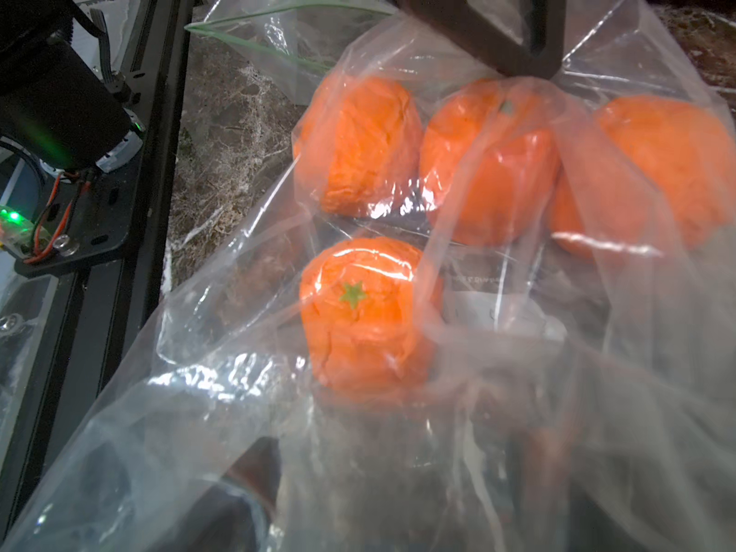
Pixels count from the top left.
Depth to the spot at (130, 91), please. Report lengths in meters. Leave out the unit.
0.291

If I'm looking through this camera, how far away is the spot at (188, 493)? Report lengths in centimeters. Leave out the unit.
14.2

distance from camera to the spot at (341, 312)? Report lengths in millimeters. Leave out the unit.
136

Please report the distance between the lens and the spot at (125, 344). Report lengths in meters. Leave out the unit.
0.187

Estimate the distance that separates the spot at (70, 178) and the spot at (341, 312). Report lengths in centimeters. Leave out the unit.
23.8

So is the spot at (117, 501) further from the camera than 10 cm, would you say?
Yes

